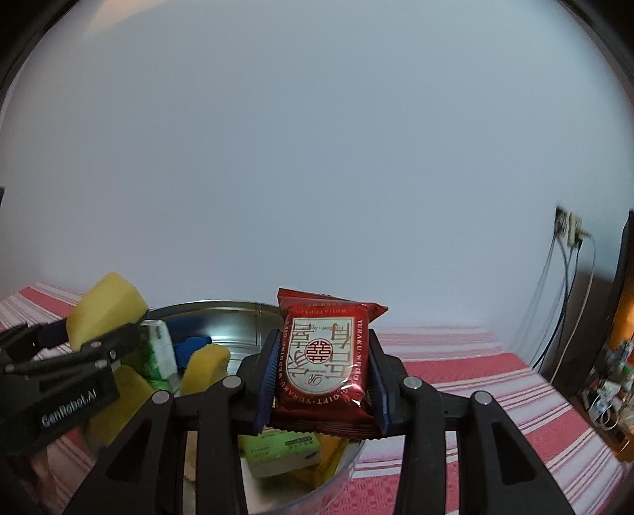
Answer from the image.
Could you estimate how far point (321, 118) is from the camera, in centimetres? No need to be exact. 33cm.
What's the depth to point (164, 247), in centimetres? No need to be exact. 37cm.
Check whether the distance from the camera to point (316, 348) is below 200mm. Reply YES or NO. YES.
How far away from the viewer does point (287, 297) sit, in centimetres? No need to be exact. 12cm.
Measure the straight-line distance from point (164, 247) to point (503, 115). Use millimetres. 717mm.
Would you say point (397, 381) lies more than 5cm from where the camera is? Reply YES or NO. YES.
